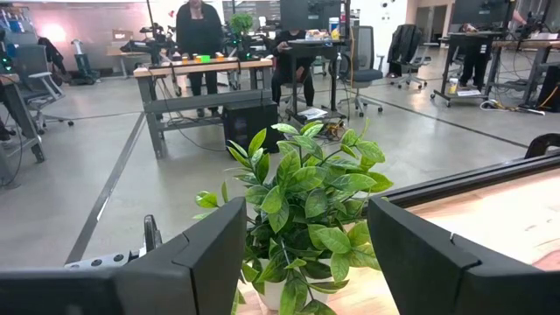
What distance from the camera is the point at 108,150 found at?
2.779 meters

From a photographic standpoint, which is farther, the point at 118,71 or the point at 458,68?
the point at 118,71

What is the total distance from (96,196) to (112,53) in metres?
2.929

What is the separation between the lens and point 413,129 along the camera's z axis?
9.267ft

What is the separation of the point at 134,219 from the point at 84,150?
161.5cm

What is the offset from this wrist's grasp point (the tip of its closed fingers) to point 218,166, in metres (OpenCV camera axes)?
(-0.533, 0.034, 2.203)

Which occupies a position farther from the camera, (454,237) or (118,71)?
(118,71)

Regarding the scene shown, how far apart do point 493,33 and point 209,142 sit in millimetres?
3347

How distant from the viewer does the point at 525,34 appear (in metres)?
3.214

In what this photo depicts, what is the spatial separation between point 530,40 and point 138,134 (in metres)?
4.449

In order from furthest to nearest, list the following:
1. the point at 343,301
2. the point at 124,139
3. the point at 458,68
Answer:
the point at 458,68, the point at 124,139, the point at 343,301

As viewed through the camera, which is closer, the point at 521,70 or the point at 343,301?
the point at 343,301

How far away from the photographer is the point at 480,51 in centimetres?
335.2

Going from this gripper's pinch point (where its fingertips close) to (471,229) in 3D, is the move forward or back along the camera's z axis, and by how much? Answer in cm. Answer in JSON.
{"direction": "forward", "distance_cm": 24.2}

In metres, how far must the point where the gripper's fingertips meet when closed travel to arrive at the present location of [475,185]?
0.424

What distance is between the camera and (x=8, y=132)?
2.390m

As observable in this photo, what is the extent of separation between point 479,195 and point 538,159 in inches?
7.17

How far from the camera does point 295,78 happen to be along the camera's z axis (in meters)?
2.663

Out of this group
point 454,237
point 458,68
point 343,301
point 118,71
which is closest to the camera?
point 454,237

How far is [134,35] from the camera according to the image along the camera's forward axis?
4042 mm

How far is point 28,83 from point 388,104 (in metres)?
4.067

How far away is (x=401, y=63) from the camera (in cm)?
407.2

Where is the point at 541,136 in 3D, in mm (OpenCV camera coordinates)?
(499, -46, 541)

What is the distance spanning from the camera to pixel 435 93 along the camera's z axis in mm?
3644

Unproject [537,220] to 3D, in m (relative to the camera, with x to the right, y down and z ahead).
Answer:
(0.322, 0.076, 0.353)

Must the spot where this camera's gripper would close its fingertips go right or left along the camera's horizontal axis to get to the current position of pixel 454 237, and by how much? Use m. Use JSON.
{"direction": "right", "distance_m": 0.034}

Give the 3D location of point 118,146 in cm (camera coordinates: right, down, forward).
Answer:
(-166.7, -13.8, 286.4)
